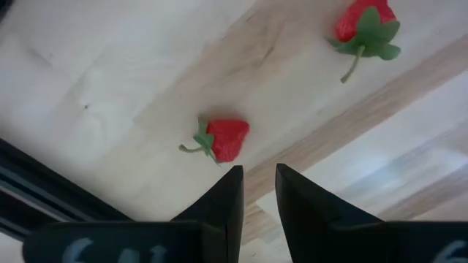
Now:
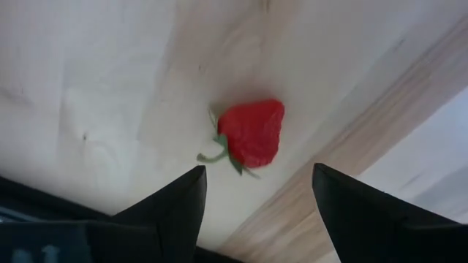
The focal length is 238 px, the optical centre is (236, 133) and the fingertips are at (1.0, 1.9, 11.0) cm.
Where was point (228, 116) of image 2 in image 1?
[216, 124]
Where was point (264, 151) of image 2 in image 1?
[231, 152]
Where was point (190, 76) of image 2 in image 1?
[193, 91]
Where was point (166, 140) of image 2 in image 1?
[157, 129]
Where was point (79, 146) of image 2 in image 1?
[76, 112]
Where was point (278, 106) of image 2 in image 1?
[246, 126]
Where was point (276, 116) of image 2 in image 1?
[244, 132]
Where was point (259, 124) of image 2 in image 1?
[235, 134]
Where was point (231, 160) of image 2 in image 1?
[207, 154]
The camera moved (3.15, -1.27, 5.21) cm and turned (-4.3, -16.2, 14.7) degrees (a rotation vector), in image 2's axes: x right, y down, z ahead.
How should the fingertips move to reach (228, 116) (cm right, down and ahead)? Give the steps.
Same point in image 1: (216, 124)
Lens distortion: small
With the camera's turn undone = (216, 124) rotated by (4.3, 16.2, -14.7) degrees = (279, 103)
Shift in x = 279 − 228 = 51 px
Pixels from centre = 279 − 236 = 43 px
Depth = (focal length × move right − pixels from centre × move ahead) ÷ shift = (238 × 3.15 − 43 × 5.21) ÷ 51 = (749.7 − 224.03) ÷ 51 = 525.67 ÷ 51 = 10.3 cm
Right of the camera = (x − centre x) × depth ÷ focal length = (228 − 236) × 10.3 ÷ 238 = -0.3 cm
Down from the camera = (y − centre y) × depth ÷ focal length = (116 − 133) × 10.3 ÷ 238 = -0.7 cm
From the fingertips = (right, down, depth) − fingertips = (-0.3, -0.7, 10.3) − (1.0, 1.9, 11.0) = (-1.3, -2.6, -0.7) cm
Would the fingertips close on that exact spot? no
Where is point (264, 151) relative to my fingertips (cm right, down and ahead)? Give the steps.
Same point in image 1: (231, 152)
Lens distortion: small
With the camera's turn undone = (231, 152) rotated by (4.3, 16.2, -14.7) degrees = (302, 126)
Shift in x = 302 − 264 = 38 px
Pixels from centre = 302 − 236 = 66 px
Depth = (focal length × move right − pixels from centre × move ahead) ÷ shift = (238 × 3.15 − 66 × 5.21) ÷ 38 = (749.7 − 343.86) ÷ 38 = 405.84 ÷ 38 = 10.7 cm
Right of the camera = (x − centre x) × depth ÷ focal length = (264 − 236) × 10.7 ÷ 238 = 1.3 cm
Down from the camera = (y − centre y) × depth ÷ focal length = (151 − 133) × 10.7 ÷ 238 = 0.8 cm
From the fingertips = (right, down, depth) − fingertips = (1.3, 0.8, 10.7) − (1.0, 1.9, 11.0) = (0.3, -1.1, -0.3) cm
Would the fingertips close on that exact spot? maybe
